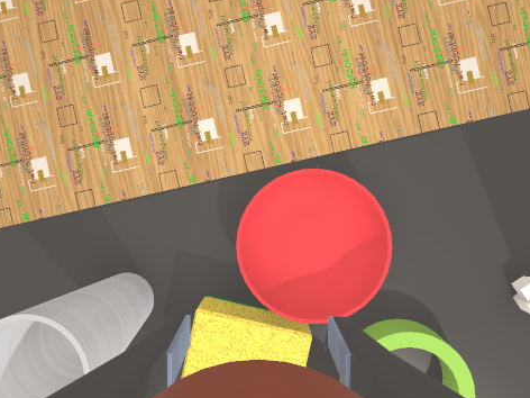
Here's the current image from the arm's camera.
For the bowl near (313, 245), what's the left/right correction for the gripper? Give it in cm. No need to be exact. Best guess: 5 centimeters right.
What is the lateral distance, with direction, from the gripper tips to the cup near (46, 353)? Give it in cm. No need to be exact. Best guess: 14 centimeters left.
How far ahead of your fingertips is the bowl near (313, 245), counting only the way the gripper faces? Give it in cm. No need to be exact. Roughly 13 centimeters.
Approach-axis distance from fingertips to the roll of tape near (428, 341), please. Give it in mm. The roll of tape near (428, 341): 105 millimeters.
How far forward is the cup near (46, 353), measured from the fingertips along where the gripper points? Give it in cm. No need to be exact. 7 centimeters more.
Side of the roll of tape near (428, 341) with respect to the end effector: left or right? Right, I think.
